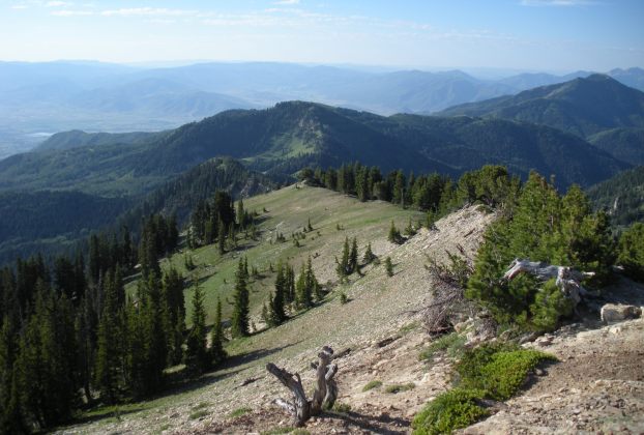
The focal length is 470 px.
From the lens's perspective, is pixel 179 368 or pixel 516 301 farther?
pixel 179 368

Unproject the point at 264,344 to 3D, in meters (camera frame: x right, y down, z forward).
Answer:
(-5.72, 12.63, 47.19)

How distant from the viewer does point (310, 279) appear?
191ft

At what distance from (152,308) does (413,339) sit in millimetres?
33973

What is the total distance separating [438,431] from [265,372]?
20.5m

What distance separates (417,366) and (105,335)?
40.6 metres

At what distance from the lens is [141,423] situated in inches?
1158

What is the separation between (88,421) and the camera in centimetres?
4084

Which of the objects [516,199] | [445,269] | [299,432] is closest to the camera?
[299,432]

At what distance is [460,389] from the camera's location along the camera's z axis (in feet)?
47.3

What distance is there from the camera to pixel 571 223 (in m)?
20.8

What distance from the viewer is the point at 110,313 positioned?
200 ft

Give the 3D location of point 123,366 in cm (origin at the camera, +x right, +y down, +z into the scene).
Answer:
(-1965, 1472, 4697)

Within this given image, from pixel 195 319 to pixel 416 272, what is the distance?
23.5 meters

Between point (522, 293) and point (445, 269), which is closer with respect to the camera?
point (522, 293)

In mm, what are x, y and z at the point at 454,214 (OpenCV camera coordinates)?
(15048, -295, 54031)

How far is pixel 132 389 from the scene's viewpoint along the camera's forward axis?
147 ft

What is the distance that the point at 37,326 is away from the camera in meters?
58.4

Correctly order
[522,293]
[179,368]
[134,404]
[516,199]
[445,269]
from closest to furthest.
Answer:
1. [522,293]
2. [445,269]
3. [516,199]
4. [134,404]
5. [179,368]

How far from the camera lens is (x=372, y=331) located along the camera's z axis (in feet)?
99.7

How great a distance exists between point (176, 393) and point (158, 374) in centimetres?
474

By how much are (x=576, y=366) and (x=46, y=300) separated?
274 ft

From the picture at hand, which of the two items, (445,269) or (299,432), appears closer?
(299,432)
